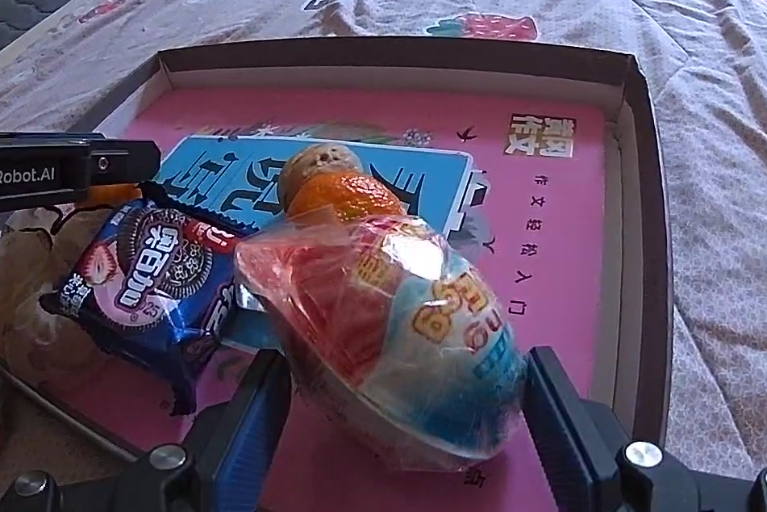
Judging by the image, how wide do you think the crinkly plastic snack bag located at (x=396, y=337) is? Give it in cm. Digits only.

5.1

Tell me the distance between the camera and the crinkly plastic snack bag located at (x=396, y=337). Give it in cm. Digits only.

10.2

